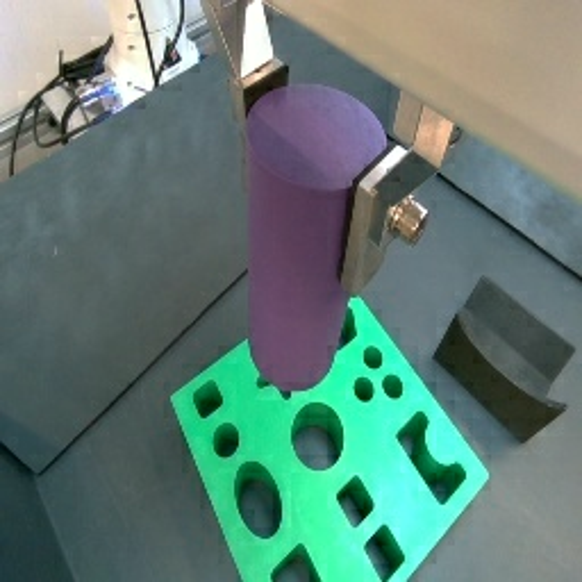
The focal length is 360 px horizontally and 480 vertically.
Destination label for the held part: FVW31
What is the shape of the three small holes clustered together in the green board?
Round

How far into the scene is the spot at pixel (x=430, y=185), counting from the camera?
Around 60.1 cm.

Which has the lower depth value, the tall smooth purple cylinder @ (x=303, y=251) or the green block @ (x=467, y=471)?
The tall smooth purple cylinder.

So how far away from us is the spot at pixel (x=308, y=292) in this picture?
Around 13.7 cm.

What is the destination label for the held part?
The destination label for the held part is FVW31.

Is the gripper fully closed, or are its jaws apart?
The jaws are apart, closed only as far as the object gripped between them allows.

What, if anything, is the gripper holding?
The gripper is holding a purple cylinder.

